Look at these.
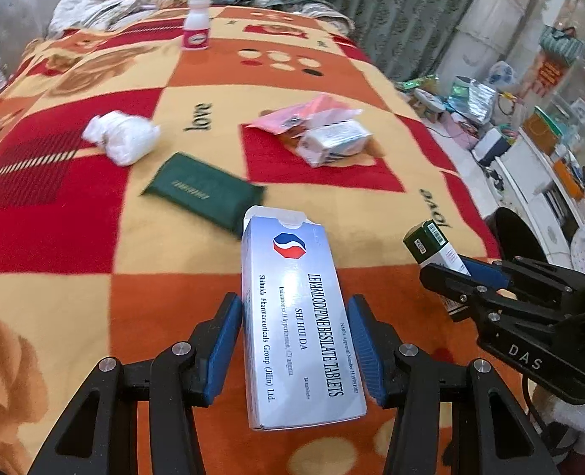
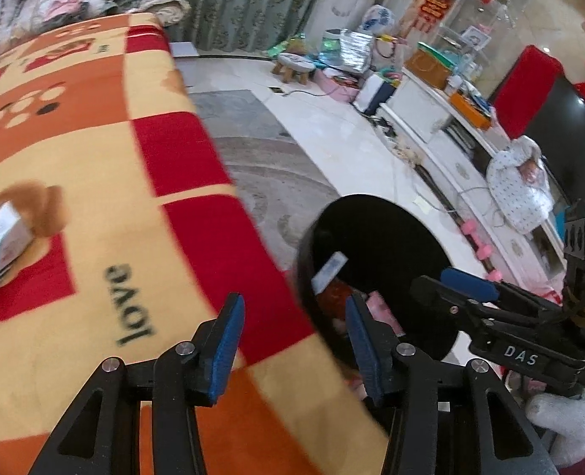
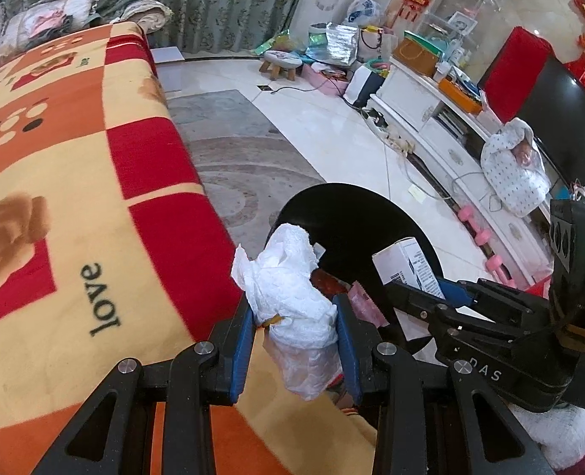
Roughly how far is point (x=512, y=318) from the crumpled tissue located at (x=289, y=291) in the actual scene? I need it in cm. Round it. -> 16
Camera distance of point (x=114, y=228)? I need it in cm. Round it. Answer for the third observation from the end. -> 16
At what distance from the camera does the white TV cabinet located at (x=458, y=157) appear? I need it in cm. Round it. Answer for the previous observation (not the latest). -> 121
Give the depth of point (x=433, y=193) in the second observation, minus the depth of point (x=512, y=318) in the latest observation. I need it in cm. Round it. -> 121
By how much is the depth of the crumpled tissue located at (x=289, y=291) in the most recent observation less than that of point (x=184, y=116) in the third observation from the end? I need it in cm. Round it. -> 14
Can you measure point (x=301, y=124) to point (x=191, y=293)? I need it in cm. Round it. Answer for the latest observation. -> 125
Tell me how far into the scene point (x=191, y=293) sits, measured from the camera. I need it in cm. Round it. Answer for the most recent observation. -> 16
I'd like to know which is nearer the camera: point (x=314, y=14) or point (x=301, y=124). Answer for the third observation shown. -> point (x=301, y=124)
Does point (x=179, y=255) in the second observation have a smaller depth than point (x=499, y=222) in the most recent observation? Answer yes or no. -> Yes
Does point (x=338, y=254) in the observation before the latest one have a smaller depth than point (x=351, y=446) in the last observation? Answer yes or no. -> No
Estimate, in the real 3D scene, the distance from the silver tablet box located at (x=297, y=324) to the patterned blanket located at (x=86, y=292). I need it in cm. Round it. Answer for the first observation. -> 14
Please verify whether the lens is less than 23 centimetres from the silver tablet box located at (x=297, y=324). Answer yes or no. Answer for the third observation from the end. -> Yes
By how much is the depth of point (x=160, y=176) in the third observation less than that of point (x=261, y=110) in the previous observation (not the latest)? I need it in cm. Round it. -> 100
